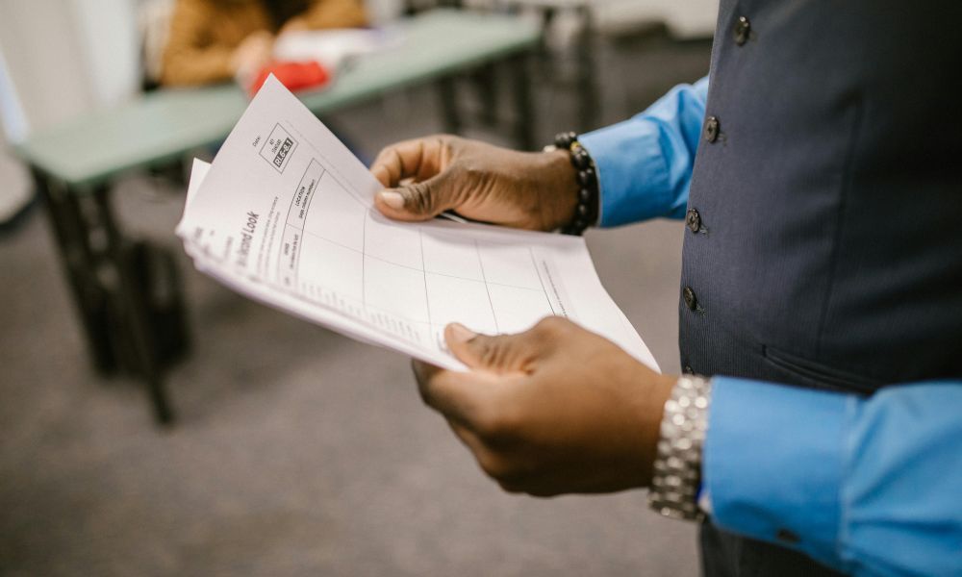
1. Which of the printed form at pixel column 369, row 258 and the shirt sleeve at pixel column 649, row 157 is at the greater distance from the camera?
the shirt sleeve
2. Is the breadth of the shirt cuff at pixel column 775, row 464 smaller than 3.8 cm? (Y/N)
N
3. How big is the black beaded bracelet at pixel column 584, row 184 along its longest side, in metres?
0.068 m
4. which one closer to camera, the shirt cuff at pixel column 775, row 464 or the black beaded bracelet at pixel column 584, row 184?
the shirt cuff
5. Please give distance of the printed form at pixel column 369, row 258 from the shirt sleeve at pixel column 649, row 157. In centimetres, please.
22.9 cm
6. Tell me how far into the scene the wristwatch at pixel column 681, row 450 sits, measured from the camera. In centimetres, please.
42.2 cm
